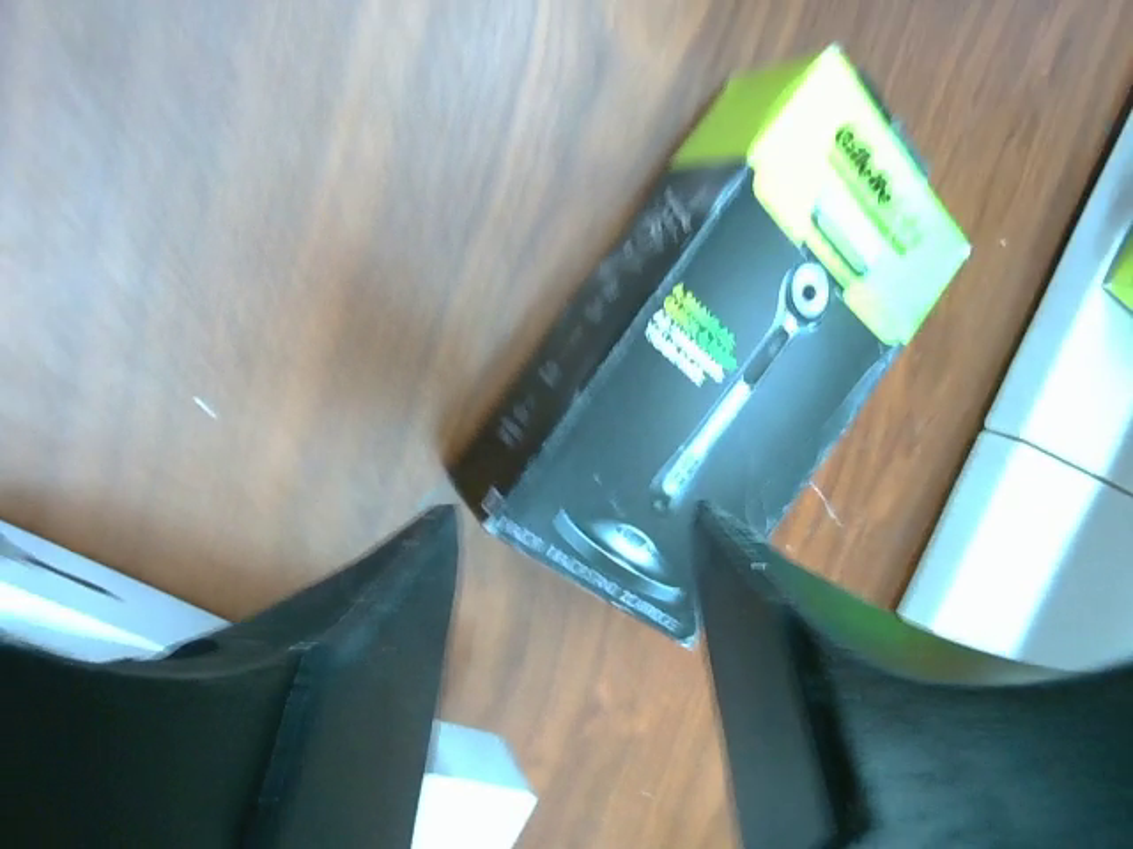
**Question:** What is the real-world size of the box at pixel x=792, y=248 at its longest? Roughly is fine. Tell me briefly.
**Answer:** Measured along its longest side, the box at pixel x=792, y=248 is about 185 mm.

**Question:** The box at pixel x=792, y=248 width? Roughly is fine. Tell me briefly.
**Answer:** Edge to edge, the box at pixel x=792, y=248 spans 107 mm.

**Question:** Along the viewing direction, how far away is the box at pixel x=792, y=248? Roughly is fine. Tell me briefly.
**Answer:** The distance between the lens and the box at pixel x=792, y=248 is 228 mm.

